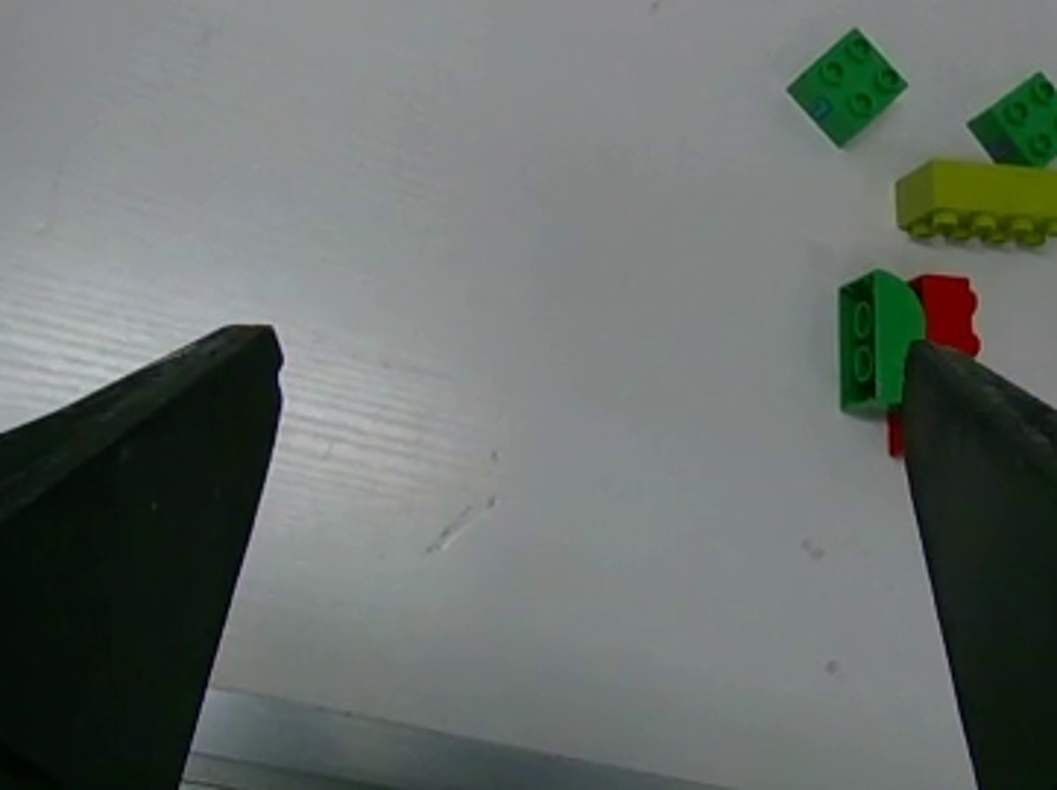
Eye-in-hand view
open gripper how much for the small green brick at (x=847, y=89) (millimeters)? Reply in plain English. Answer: A gripper closing on the small green brick at (x=847, y=89) needs an opening of about 36 millimetres.
